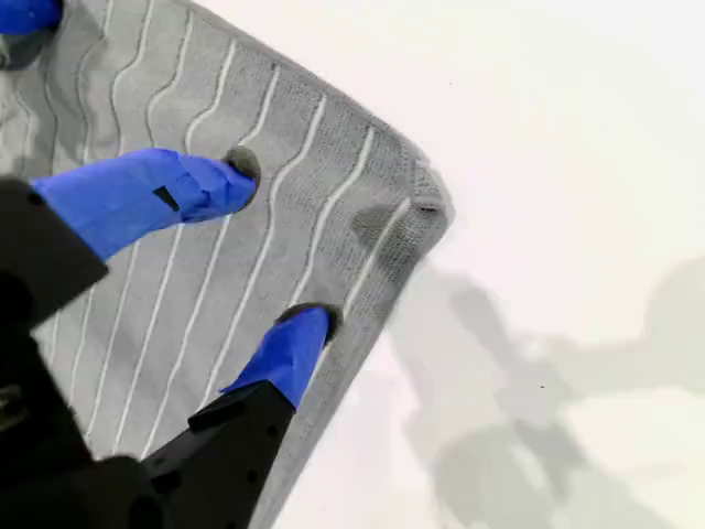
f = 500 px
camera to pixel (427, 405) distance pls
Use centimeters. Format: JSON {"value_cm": 18.8}
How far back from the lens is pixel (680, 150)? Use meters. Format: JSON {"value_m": 0.141}
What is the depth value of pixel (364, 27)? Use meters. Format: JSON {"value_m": 0.159}
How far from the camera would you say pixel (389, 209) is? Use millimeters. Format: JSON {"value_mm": 154}
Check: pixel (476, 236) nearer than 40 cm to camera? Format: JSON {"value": true}
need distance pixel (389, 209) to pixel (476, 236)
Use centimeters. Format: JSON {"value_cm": 3.3}
